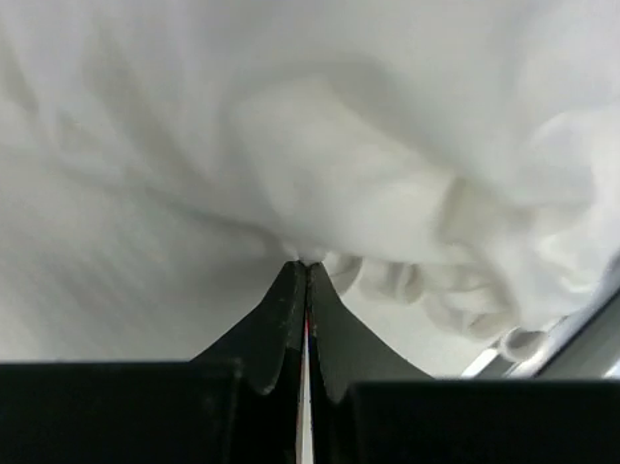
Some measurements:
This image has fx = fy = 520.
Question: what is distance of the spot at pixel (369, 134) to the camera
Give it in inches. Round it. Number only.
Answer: 6

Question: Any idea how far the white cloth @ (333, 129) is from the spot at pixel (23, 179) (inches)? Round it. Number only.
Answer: 3

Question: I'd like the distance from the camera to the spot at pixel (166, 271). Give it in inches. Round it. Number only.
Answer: 6

